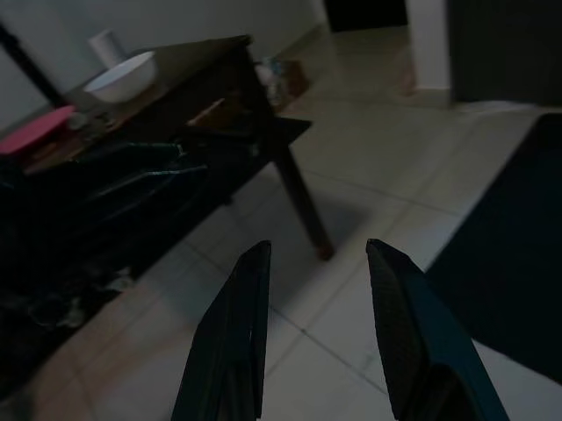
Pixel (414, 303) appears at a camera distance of 7.7 centimeters.
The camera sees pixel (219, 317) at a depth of 7.7 centimeters.
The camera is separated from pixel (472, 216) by 95.7 centimeters.
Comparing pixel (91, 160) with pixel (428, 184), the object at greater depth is pixel (428, 184).
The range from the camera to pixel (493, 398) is 6.3 centimeters.
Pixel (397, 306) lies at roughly 8.1 centimeters from the camera.
